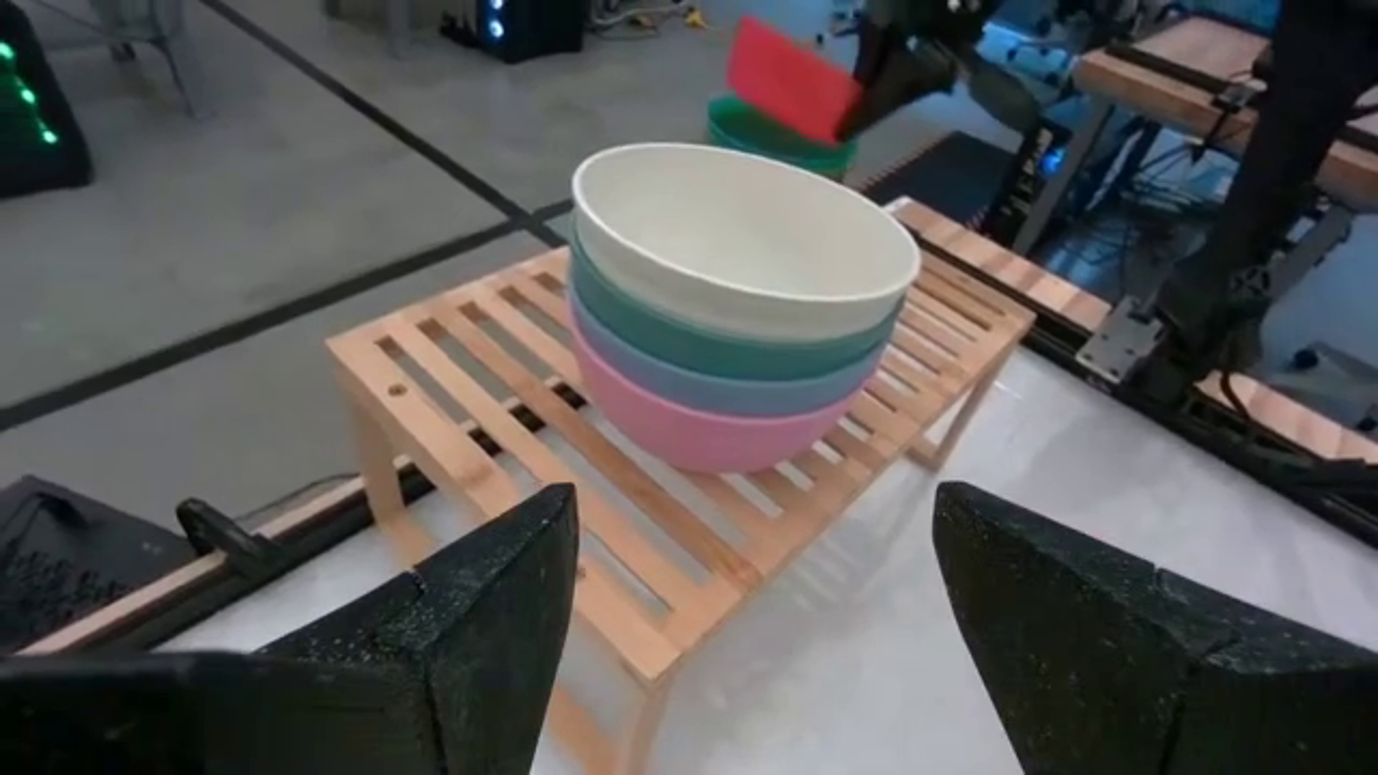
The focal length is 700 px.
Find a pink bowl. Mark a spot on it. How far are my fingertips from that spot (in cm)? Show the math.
Where the fingertips would meet: at (760, 517), depth ≈ 11.0 cm
Pink bowl: at (705, 442), depth ≈ 29.6 cm
Ahead = object depth − fingertip depth = 29.6 − 11.0 = 18.6 cm
Right of the fingertips ≈ -0.6 cm
Down from the fingertips ≈ 0.1 cm
Straight-line distance = √(ahead² + right² + down²) = √(18.6² + (-0.6)² + 0.1²) = 18.6 cm
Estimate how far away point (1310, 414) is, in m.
0.772
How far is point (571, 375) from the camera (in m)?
0.383
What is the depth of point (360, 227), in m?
2.260
